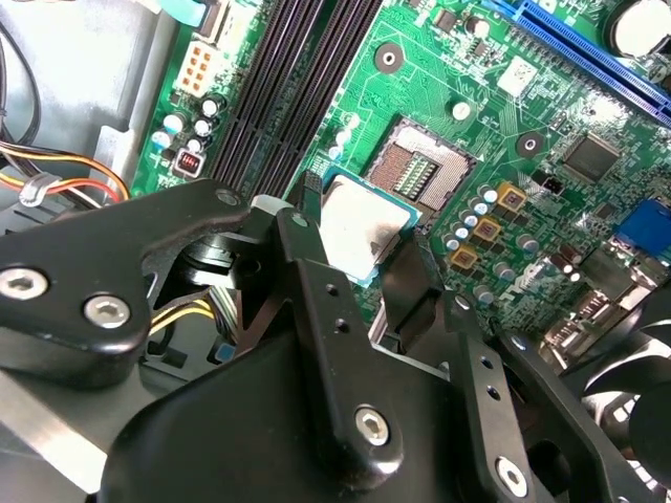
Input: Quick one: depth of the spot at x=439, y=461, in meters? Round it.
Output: 0.07 meters
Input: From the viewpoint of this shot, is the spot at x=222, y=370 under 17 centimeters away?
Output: Yes
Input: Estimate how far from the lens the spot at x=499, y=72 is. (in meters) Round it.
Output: 0.17 meters
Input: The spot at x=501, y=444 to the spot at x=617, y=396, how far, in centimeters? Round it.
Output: 13 centimeters
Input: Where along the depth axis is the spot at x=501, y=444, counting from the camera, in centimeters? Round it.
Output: 7 centimeters
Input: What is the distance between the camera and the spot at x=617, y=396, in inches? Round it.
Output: 7 inches
